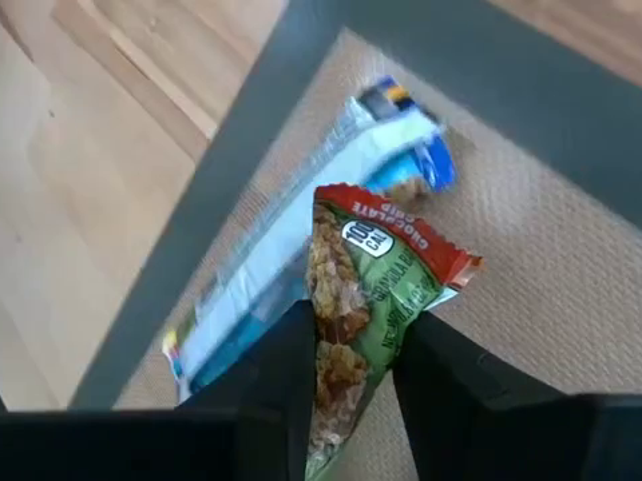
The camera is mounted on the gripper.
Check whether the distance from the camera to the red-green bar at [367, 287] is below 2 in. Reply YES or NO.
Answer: NO
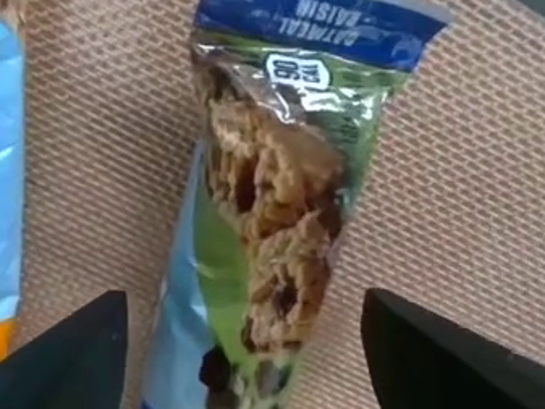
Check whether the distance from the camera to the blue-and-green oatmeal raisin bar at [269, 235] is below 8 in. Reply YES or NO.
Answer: YES
